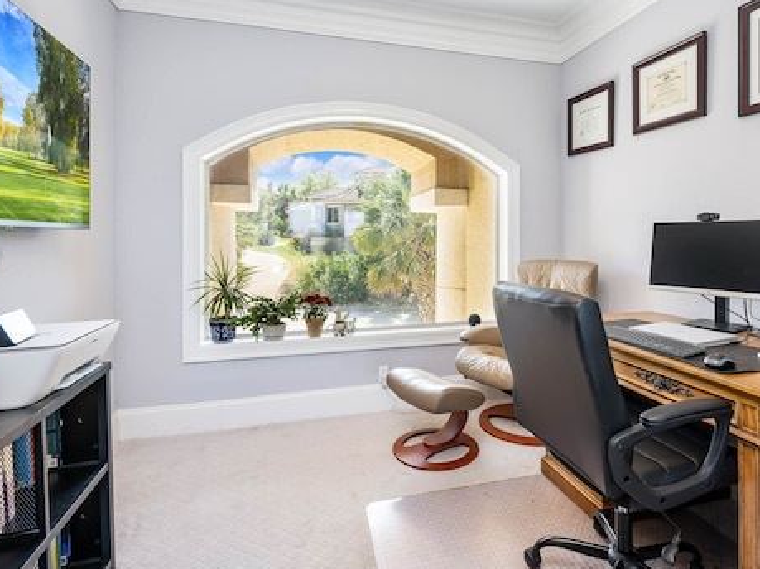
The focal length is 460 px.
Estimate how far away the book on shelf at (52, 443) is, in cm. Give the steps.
Edge pixels: (52, 413), (54, 468)
Actual size ≈ 18.7 cm
Size in pixels = √((54 - 52)² + (468 - 413)²) = 55 px
Distance = focal length · actual size / size in pixels = 460 · 18.7 / 55 = 156.4 cm
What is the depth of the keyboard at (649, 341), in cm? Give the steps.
Edge pixels: (604, 326), (700, 355)
Actual size ≈ 39.3 cm
Size in pixels = √((700 - 604)² + (355 - 326)²) = 100 px
Distance = focal length · actual size / size in pixels = 460 · 39.3 / 100 = 180.8 cm
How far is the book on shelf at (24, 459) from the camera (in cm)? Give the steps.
Edge pixels: (24, 432), (27, 488)
Actual size ≈ 15.3 cm
Size in pixels = √((27 - 24)² + (488 - 432)²) = 56 px
Distance = focal length · actual size / size in pixels = 460 · 15.3 / 56 = 125.7 cm
